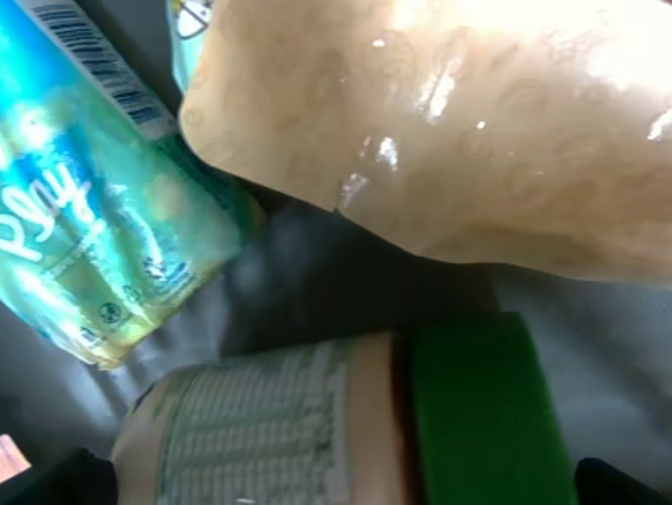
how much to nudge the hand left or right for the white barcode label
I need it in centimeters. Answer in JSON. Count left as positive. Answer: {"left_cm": 4.6}
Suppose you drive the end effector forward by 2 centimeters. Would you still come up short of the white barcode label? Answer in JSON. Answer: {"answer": true}
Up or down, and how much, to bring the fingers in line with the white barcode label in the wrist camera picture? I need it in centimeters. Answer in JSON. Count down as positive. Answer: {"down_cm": -6.9}
